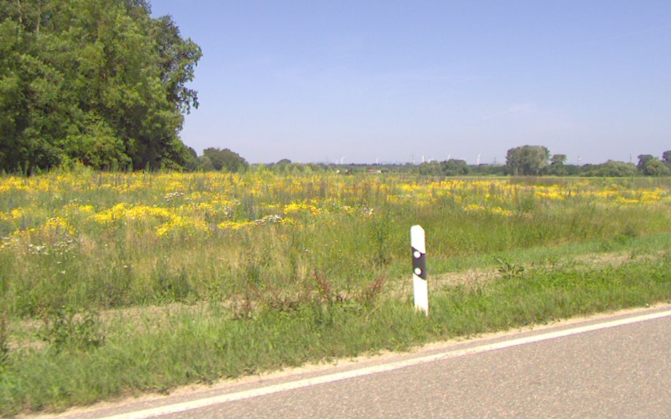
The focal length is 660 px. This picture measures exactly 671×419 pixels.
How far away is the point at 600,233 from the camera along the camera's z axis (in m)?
21.1

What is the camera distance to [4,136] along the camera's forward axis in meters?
40.9

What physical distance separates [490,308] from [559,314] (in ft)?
2.77

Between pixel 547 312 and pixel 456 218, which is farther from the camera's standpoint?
pixel 456 218

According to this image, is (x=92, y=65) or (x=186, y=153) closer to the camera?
(x=92, y=65)

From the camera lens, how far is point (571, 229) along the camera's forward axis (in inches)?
767

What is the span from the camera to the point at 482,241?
16.7 meters

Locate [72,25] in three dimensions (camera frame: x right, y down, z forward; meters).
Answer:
(-20.41, -13.75, 47.73)

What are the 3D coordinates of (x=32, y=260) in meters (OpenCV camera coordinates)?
(-4.36, 0.73, 8.97)

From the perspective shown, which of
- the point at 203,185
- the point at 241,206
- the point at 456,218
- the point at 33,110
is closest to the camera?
the point at 456,218

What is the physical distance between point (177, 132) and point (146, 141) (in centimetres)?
907

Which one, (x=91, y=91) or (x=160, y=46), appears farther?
(x=160, y=46)

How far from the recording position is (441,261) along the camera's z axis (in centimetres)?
1420

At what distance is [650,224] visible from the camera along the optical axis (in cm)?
2458

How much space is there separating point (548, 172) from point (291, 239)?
49.4 metres

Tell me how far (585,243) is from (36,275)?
14247 millimetres

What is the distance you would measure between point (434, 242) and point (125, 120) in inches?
1702

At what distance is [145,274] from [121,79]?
138ft

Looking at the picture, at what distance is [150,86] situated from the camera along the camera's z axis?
5283cm

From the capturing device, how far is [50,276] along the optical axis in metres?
8.97

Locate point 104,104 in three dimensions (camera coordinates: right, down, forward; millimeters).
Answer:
(-18320, -7951, 49566)

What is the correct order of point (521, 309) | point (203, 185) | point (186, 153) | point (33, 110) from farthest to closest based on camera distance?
point (186, 153)
point (33, 110)
point (203, 185)
point (521, 309)

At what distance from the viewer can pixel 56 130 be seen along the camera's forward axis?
47953mm
